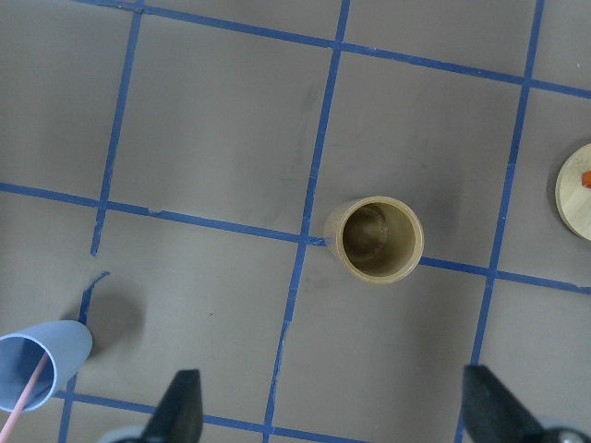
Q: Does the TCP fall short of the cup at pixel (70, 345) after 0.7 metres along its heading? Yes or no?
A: no
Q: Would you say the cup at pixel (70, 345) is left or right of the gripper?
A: left
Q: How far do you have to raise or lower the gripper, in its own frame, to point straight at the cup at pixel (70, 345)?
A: down by 0.103 metres
